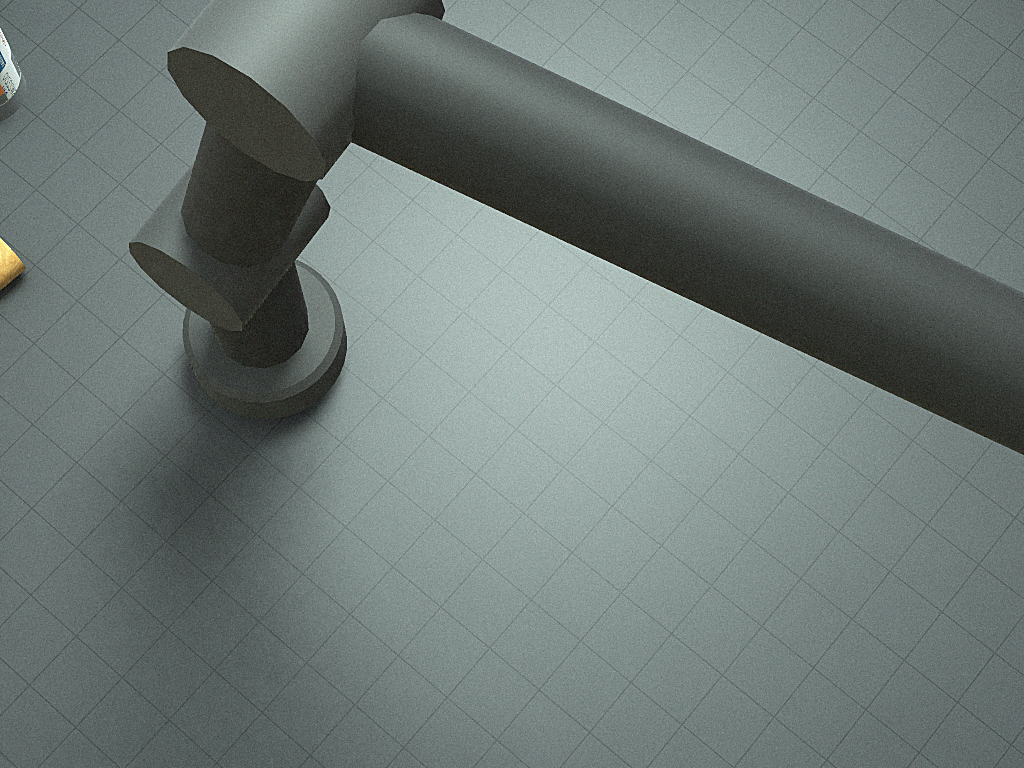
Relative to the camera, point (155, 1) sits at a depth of 109cm.
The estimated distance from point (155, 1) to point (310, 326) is 26cm.
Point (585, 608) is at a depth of 96cm.
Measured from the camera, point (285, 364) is 97cm away.
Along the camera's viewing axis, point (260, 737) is 93cm out.
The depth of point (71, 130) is 106cm.
